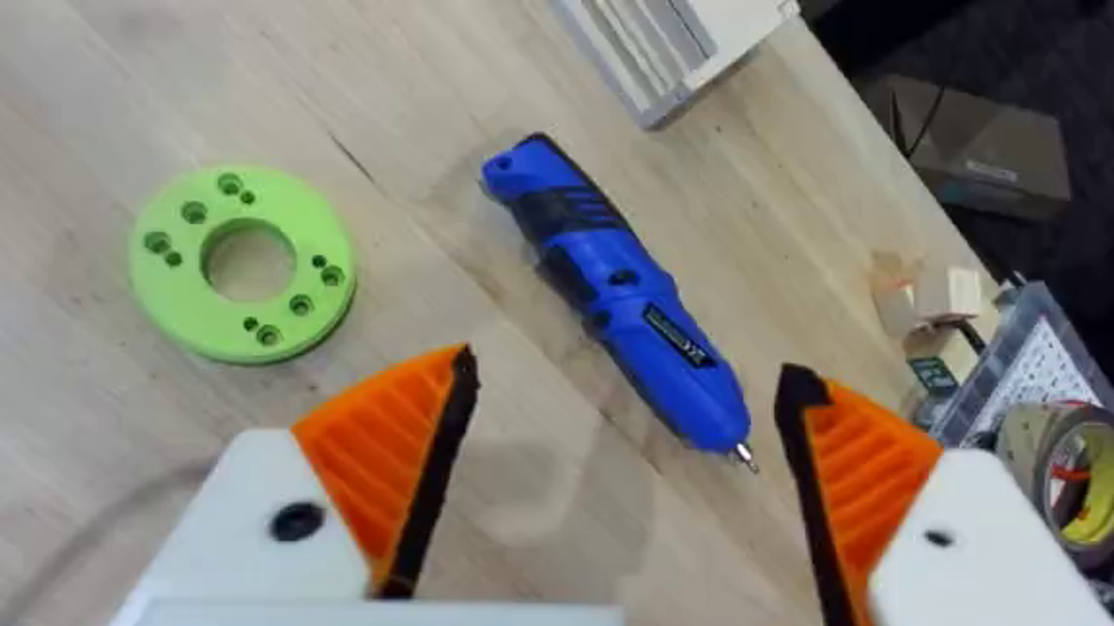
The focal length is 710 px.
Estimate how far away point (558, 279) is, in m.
0.38
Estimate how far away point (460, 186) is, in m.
0.38
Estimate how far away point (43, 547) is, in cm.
28.1
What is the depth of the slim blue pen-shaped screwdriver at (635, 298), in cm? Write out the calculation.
Actual span ~ 5.3 cm
Opposite edges: (591, 335), (667, 273)
Span in the image = sqrt((667 - 591)**2 + (335 - 273)**2) = 98 px
Depth = focal length * actual span / span in the image = 710 * 5.3 / 98 = 38.4 cm
